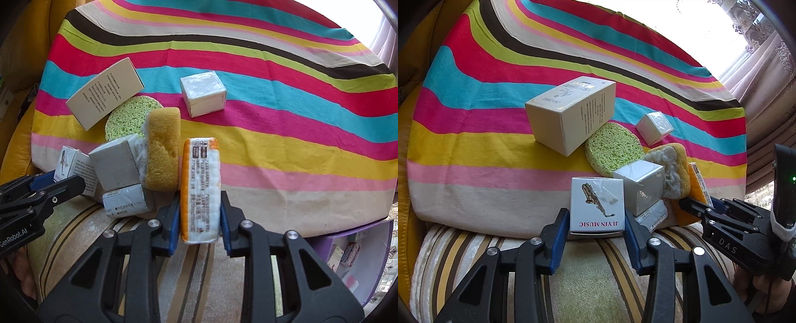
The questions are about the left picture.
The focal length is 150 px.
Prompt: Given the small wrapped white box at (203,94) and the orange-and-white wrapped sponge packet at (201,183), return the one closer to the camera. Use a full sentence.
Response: For the small wrapped white box at (203,94) versus the orange-and-white wrapped sponge packet at (201,183), closer to the camera is the orange-and-white wrapped sponge packet.

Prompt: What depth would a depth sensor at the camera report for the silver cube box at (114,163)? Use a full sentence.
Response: The silver cube box at (114,163) sits 11.5 centimeters from the camera.

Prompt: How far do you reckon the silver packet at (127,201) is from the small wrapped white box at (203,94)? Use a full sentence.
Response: The 3D distance between the silver packet at (127,201) and the small wrapped white box at (203,94) comes to 12.7 centimeters.

